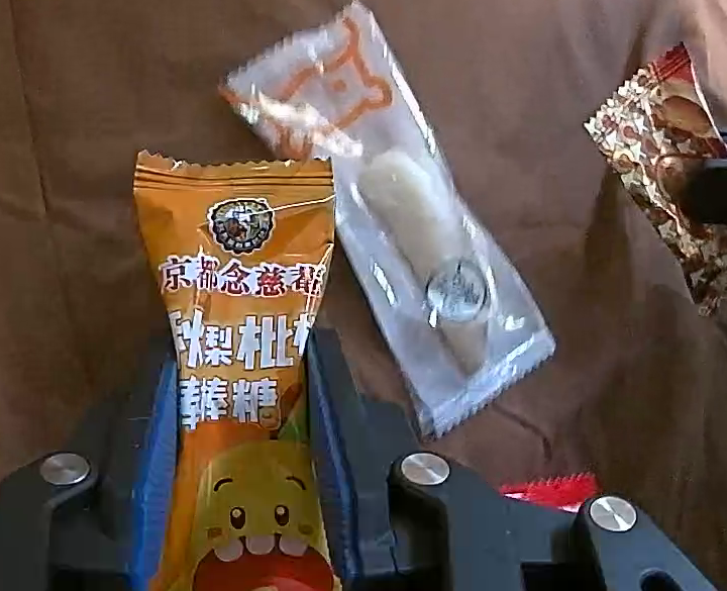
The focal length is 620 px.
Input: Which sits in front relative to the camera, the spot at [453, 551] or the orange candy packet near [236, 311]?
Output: The spot at [453, 551].
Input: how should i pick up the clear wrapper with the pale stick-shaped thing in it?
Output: grip it gently so the contents don't get crushed
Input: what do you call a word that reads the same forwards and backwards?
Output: a palindrome
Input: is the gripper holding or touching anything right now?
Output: it looks like it has the orange packet with the cartoon face between its jaws.
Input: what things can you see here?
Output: an orange packet with a cartoon face, a clear wrapper with a pale stick-shaped thing inside, a red and brown patterned packet, a bit of something red, and dark gripper parts, all over a brown cloth.
